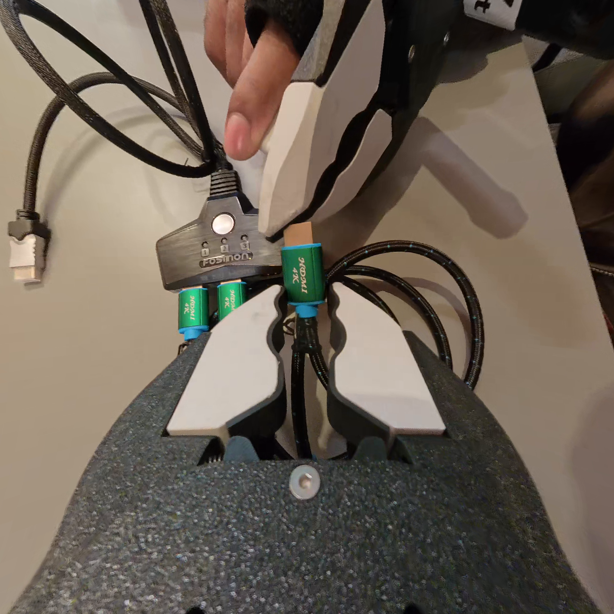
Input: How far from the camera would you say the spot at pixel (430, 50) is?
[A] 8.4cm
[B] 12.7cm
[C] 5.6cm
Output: B
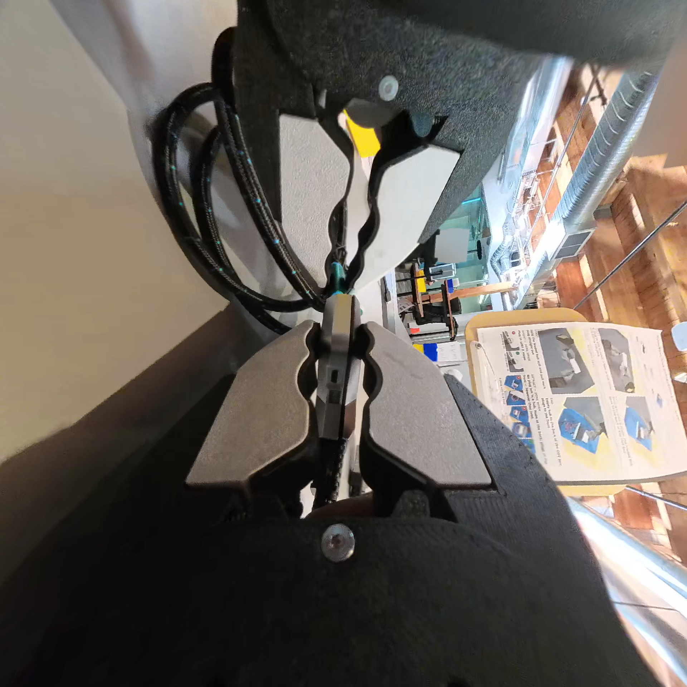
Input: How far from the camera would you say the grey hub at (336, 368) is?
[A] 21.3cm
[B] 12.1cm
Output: B
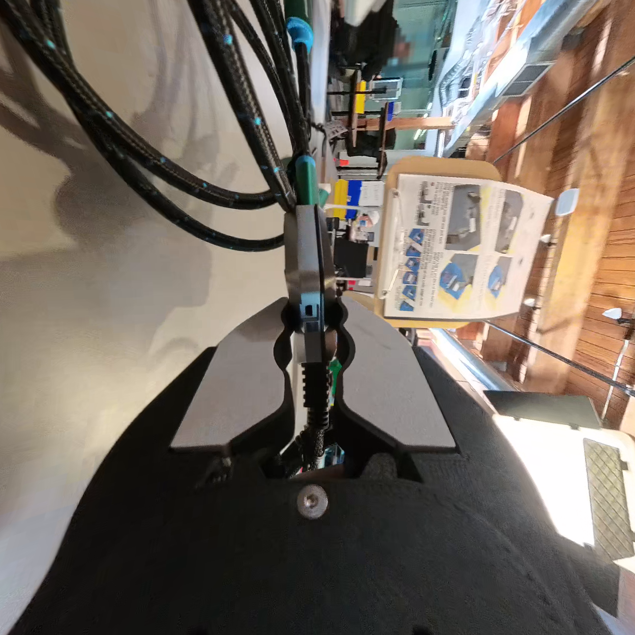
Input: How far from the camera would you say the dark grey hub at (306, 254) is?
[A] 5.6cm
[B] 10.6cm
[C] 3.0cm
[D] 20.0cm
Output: B
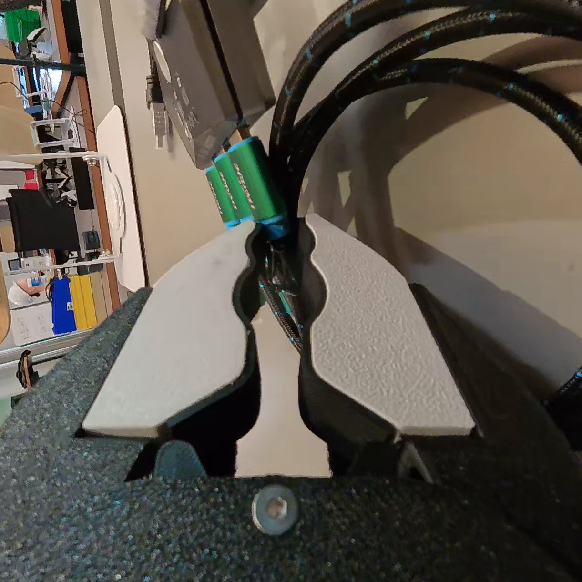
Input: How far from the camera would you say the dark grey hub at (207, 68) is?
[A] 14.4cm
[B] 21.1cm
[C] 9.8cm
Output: C
